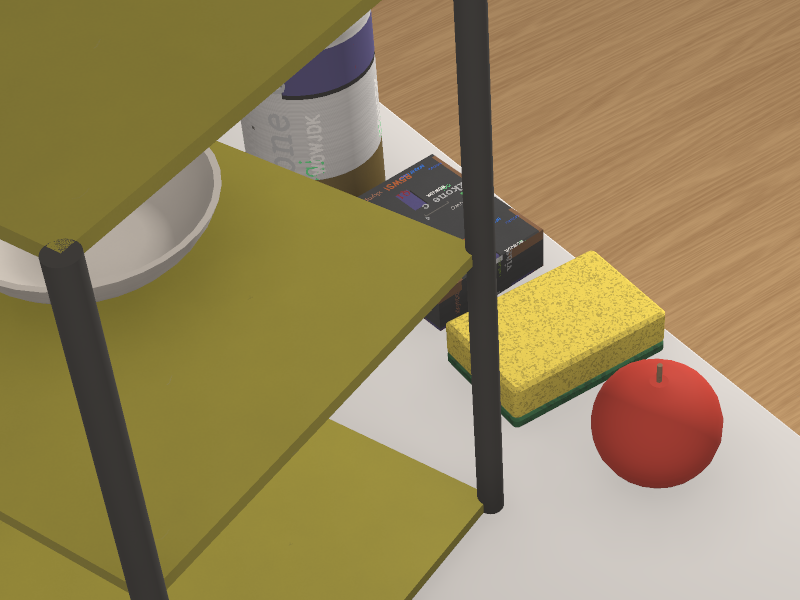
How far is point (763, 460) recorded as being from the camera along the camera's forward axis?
0.835 m

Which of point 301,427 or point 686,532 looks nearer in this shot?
point 301,427

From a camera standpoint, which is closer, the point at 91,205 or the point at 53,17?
the point at 91,205

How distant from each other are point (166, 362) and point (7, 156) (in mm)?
169

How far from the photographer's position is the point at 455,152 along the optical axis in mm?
2457

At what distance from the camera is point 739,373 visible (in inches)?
83.15

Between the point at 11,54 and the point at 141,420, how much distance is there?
157 mm

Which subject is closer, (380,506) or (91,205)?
(91,205)

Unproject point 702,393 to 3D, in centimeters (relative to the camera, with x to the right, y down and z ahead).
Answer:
(13.7, 4.2, 80.0)

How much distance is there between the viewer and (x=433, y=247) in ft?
2.356

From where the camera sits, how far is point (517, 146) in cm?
245.8

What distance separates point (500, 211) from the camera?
938mm

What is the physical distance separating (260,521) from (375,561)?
0.060 meters

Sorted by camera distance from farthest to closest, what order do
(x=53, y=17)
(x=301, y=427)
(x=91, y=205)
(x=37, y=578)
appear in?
(x=37, y=578), (x=301, y=427), (x=53, y=17), (x=91, y=205)

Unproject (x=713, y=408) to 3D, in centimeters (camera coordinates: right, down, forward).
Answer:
(14.3, 4.9, 80.1)

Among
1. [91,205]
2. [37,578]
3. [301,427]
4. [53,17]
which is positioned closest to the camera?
[91,205]

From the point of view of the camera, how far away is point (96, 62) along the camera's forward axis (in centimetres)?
55.9

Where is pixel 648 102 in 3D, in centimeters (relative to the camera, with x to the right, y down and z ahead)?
(35.4, -28.2, 251.3)

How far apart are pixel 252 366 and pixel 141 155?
6.61 inches

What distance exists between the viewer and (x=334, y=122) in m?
0.925

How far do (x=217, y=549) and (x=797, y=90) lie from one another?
1.870 metres

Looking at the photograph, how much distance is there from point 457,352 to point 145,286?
0.216 meters

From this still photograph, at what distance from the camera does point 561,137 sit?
97.12 inches
